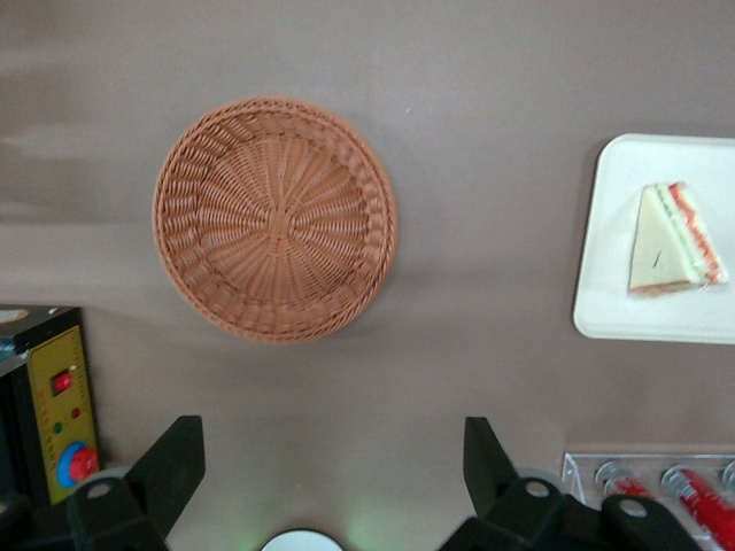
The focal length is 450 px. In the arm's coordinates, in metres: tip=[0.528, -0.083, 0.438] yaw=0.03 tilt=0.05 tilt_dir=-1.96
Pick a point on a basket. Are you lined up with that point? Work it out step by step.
Basket: pixel (276, 219)
Spot straight below the gripper: (365, 255)
Offset right in the image ~ -0.113 m
Offset up in the image ~ 0.045 m
Image right, in the arm's axes = (cos(yaw), sin(yaw)) = (cos(0.03), sin(0.03)) = (1.000, 0.030)
Image up, in the arm's axes = (-sin(yaw), cos(yaw)) = (-0.030, 1.000)
Move = offset right * image right + offset up * image up = -0.113 * (1.000, 0.030) + 0.045 * (-0.030, 1.000) = (-0.114, 0.042) m
Target = tip + move = (0.528, -0.083) + (-0.114, 0.042) = (0.414, -0.041) m
Distance to move = sqrt((-0.114)**2 + 0.042**2) = 0.121 m
Lined up (within 0.02 m)? 0.121 >= 0.02, so no
